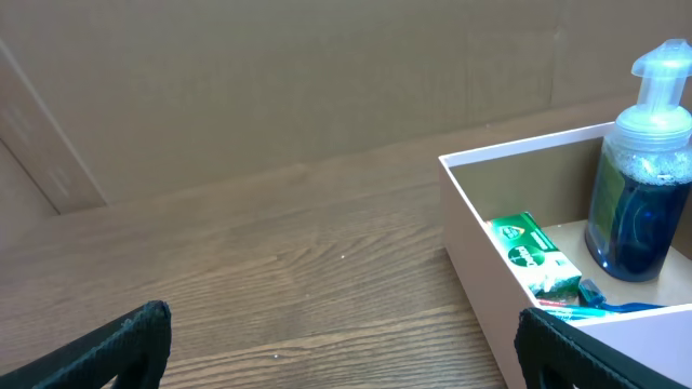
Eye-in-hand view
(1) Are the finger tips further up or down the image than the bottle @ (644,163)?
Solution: down
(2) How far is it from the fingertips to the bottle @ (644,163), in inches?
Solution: 10.1 in
